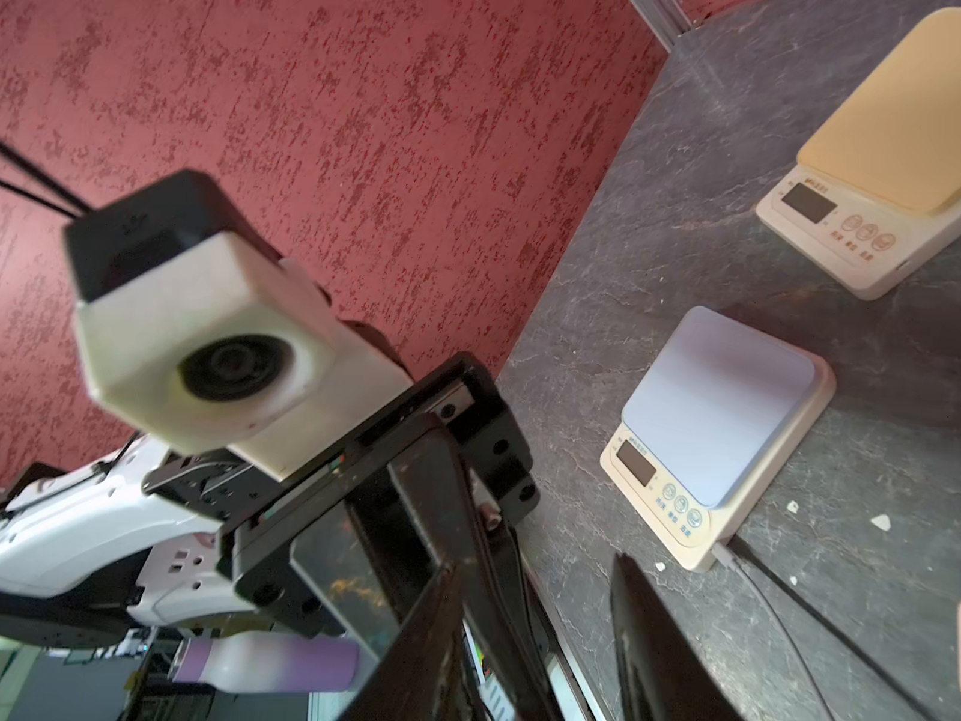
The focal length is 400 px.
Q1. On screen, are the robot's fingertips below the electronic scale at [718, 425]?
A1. Yes

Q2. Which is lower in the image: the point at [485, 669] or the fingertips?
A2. The point at [485, 669]

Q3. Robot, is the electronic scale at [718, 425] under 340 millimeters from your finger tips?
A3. Yes

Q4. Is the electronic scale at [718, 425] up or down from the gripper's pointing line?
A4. Down

